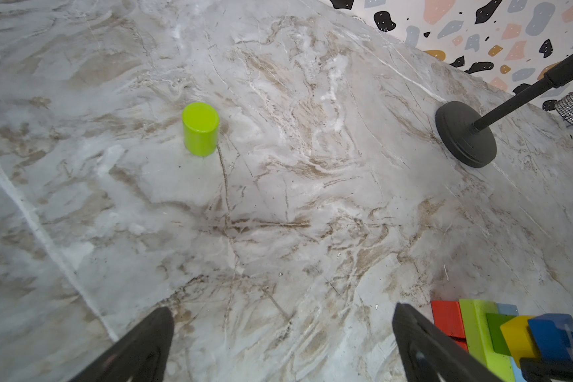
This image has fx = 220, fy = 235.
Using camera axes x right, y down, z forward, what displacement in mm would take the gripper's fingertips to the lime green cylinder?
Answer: -70, -108, 94
